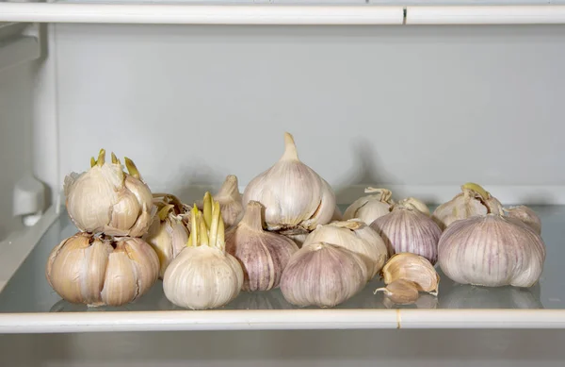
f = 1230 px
> I need the length of the sprouting garlic bulb at pixel (x=203, y=265).
A) 3.4in B) 2.4in C) 1.2in D) 1.7in
B
> To grasp the sprouting garlic bulb at pixel (x=203, y=265), what opening width is needed?
A) 1.5in B) 2.4in C) 3.8in
A
> Longest visible extent of the garlic bulb at pixel (x=102, y=269)?
A) 9.4in B) 1.2in C) 4.8in D) 2.4in
D
> How far from the camera would you say the garlic bulb at pixel (x=102, y=269) is?
A) 12.5in B) 26.1in
B
